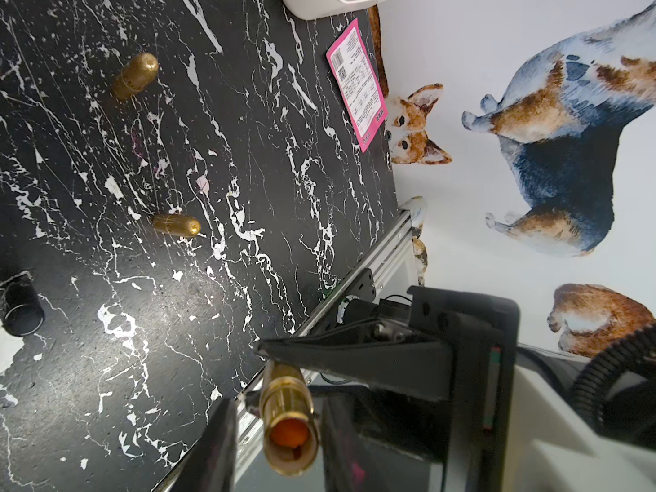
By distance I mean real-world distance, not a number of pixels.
(1) Any idea how far point 48,227 is from point 609,151?
Solution: Straight line: 71.1cm.
(2) Which has the lower depth value, point 222,421 or point 48,227?
Solution: Point 222,421 is in front.
(3) What depth does the camera see point 481,384 at?
Solution: Roughly 12.6cm from the viewpoint.
